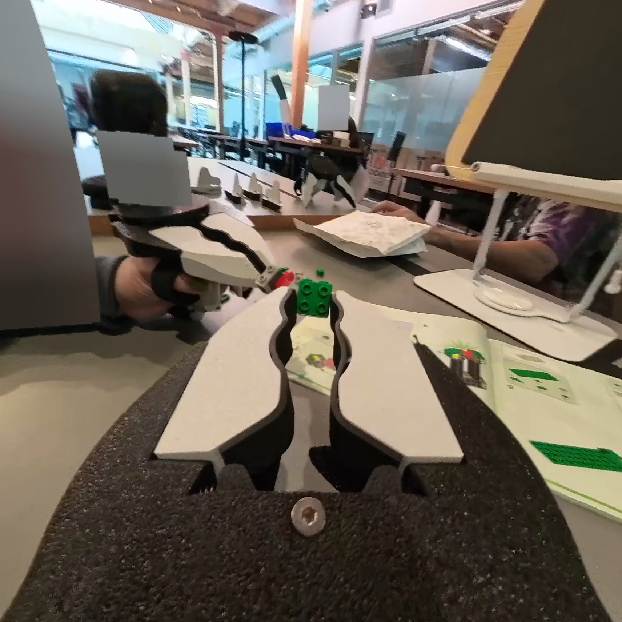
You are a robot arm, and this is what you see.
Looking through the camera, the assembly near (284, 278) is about 0.181 metres away.
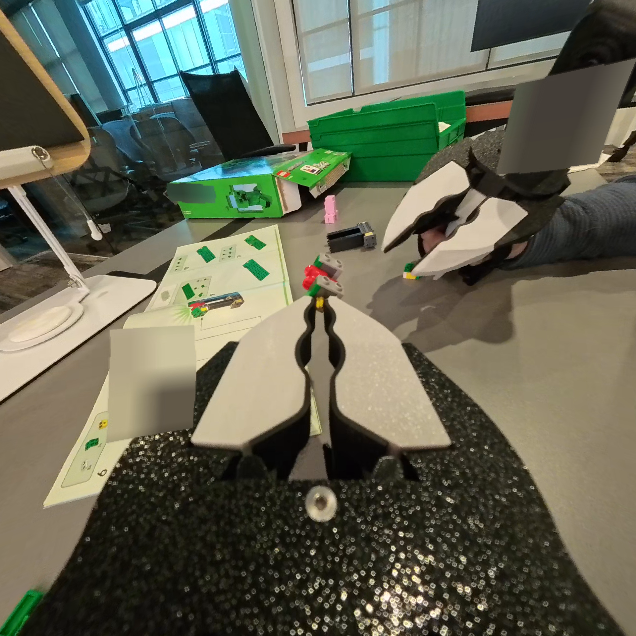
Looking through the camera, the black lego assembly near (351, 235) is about 0.361 metres away.
